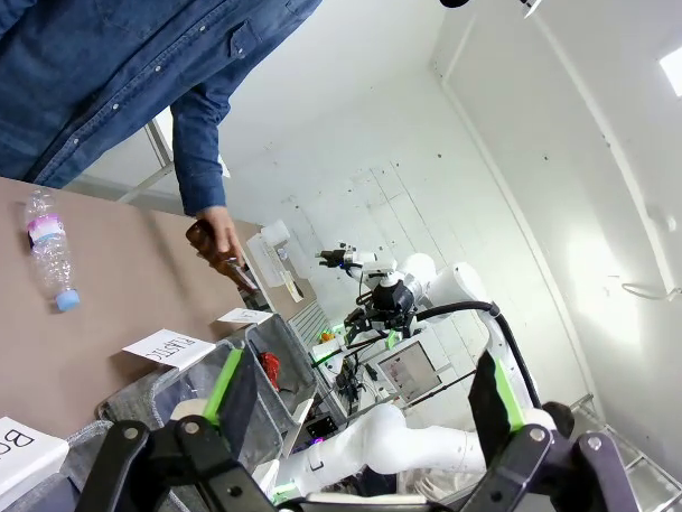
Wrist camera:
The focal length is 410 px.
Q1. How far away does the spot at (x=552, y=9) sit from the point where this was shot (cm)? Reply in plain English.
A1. Around 160 cm.

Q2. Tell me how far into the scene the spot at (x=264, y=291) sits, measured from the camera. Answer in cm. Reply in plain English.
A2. I'd estimate 196 cm.

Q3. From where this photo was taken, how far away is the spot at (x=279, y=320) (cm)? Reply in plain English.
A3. Estimated at 102 cm.

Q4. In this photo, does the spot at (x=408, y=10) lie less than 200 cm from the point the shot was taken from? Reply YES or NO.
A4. NO.

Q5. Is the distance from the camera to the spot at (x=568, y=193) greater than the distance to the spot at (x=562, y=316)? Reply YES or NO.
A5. NO.

